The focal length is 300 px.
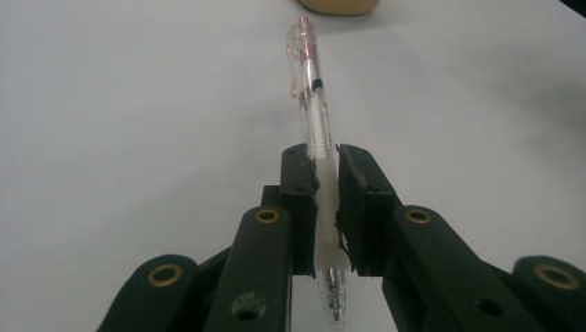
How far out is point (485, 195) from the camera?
7.31 inches

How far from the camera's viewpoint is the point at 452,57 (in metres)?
0.266

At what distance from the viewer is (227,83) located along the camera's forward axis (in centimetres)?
19.1

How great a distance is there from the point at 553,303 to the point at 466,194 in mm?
146

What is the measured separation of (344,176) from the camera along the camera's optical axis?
8.9 cm

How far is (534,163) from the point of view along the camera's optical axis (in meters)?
0.212

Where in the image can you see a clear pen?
[313,104]

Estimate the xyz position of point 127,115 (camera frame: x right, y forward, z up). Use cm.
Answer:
(-9.0, 16.3, 2.8)

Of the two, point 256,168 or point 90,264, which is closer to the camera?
point 90,264

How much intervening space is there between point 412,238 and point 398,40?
242 millimetres

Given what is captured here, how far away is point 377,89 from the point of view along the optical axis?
8.65 inches

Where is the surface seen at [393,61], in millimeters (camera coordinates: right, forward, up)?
(81, 243, 85)

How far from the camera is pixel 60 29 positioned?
0.186m

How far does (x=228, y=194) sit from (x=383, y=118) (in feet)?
0.386

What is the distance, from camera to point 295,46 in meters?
0.144

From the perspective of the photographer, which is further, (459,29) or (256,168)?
(459,29)

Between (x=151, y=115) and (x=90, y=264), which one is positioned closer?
(x=90, y=264)

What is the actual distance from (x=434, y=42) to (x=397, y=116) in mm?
118
